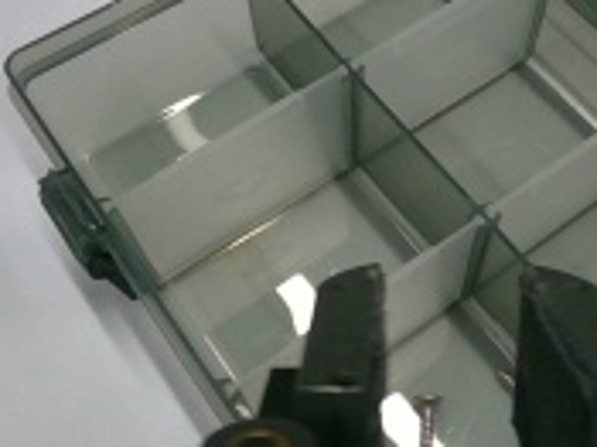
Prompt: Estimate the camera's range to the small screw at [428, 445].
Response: 16.4 cm.

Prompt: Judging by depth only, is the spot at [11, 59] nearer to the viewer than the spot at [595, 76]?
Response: Yep.

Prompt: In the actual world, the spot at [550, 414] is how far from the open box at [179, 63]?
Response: 15.3 cm.

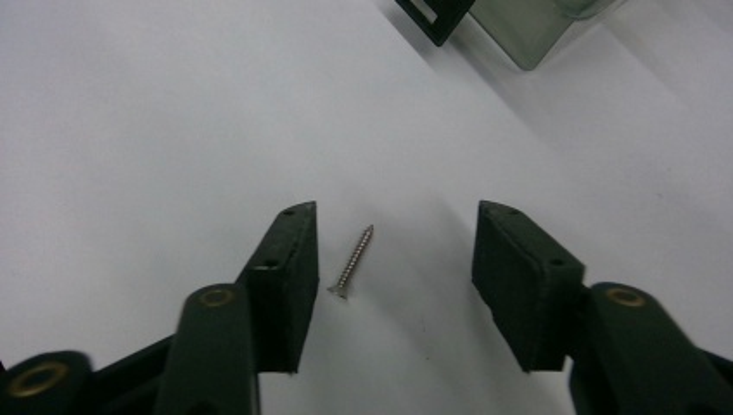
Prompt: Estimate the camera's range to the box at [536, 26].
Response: 10.6 cm.

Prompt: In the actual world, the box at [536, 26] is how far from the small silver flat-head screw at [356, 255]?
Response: 8.5 cm.

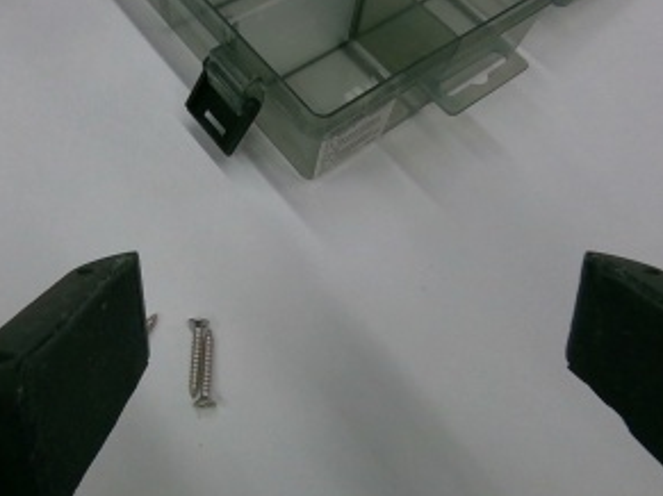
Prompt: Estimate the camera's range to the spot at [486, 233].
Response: 19.0 cm.

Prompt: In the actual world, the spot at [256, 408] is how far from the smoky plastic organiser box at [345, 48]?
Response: 15.1 cm.

